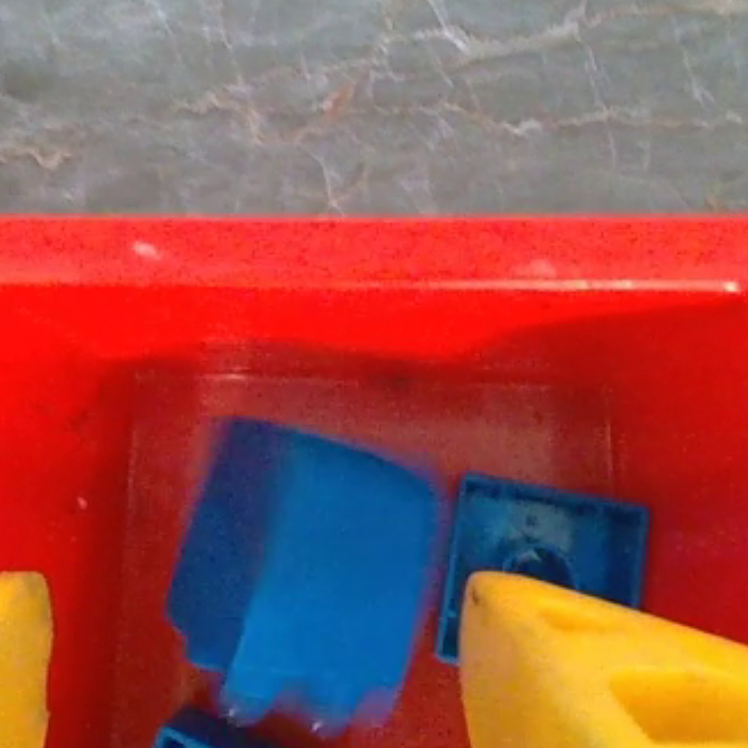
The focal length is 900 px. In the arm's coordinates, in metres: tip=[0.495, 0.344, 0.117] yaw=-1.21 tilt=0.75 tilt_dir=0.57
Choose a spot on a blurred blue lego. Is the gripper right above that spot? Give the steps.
Blurred blue lego: pixel (306, 597)
Going straight down, the gripper lands at: (315, 590)
Gap right in the picture ≈ -0.002 m
Gap up in the picture ≈ -0.002 m
Picture right, in the arm's axes = (cos(yaw), sin(yaw)) = (cos(-1.21), sin(-1.21)) = (0.353, -0.936)
Picture up, in the arm's axes = (-sin(yaw), cos(yaw)) = (0.936, 0.353)
Move = gap right · picture right + gap up · picture up = -0.002 · (0.353, -0.936) + (-0.002) · (0.936, 0.353) = (-0.003, 0.001) m
New position = tip + move = (0.495, 0.344) + (-0.003, 0.001) = (0.492, 0.345) m
Distance to move = √((-0.003)² + 0.001²) = 0.003 m
Lined up (within 0.02 m)? 0.003 < 0.02, so yes
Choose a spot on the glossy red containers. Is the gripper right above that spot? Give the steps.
Glossy red containers: pixel (338, 255)
Going straight down, the gripper lands at: (315, 590)
Gap right in the picture ≈ 0.009 m
Gap up in the picture ≈ 0.043 m
Picture right, in the arm's axes = (cos(yaw), sin(yaw)) = (cos(-1.21), sin(-1.21)) = (0.353, -0.936)
Picture up, in the arm's axes = (-sin(yaw), cos(yaw)) = (0.936, 0.353)
Move = gap right · picture right + gap up · picture up = 0.009 · (0.353, -0.936) + 0.043 · (0.936, 0.353) = (0.043, 0.007) m
New position = tip + move = (0.495, 0.344) + (0.043, 0.007) = (0.538, 0.351) m
Distance to move = √(0.043² + 0.007²) = 0.044 m
Lined up (within 0.02 m)? 0.044 ≥ 0.02, so no
